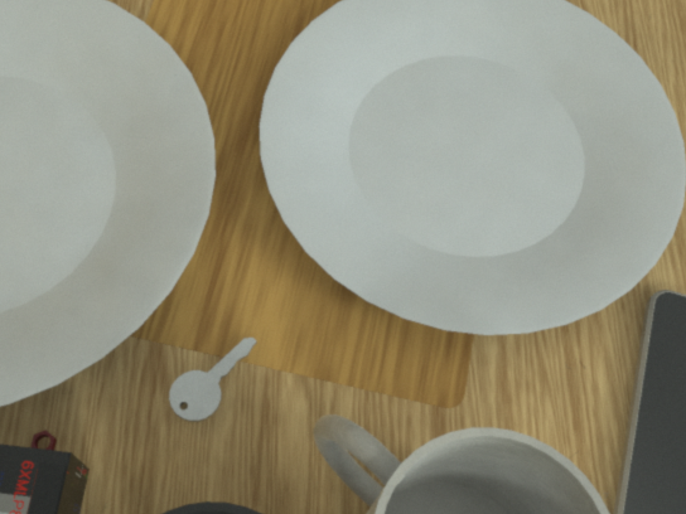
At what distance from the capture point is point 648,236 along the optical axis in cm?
41.7

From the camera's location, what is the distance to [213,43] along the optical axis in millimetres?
471

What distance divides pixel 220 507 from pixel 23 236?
0.685ft

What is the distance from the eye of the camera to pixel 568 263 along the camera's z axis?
0.41 m

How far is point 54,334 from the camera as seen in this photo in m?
0.38

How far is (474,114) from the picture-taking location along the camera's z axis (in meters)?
0.46

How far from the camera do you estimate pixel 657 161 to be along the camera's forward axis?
17.23 inches

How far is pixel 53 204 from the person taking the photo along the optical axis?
415 millimetres

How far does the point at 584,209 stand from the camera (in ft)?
1.42

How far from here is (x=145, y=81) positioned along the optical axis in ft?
1.43

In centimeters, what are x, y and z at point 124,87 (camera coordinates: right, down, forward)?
(-11.9, -9.2, 44.0)

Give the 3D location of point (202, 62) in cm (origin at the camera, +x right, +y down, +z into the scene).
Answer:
(-8.0, -11.1, 46.5)

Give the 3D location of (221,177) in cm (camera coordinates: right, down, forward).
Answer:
(-6.5, -4.3, 43.4)
